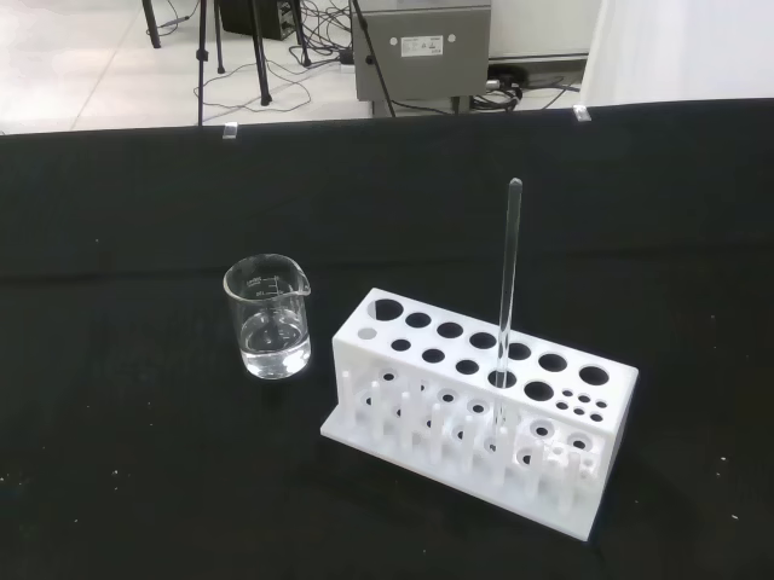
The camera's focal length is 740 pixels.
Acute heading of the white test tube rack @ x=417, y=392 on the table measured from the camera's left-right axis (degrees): 29 degrees
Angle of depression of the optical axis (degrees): 40 degrees
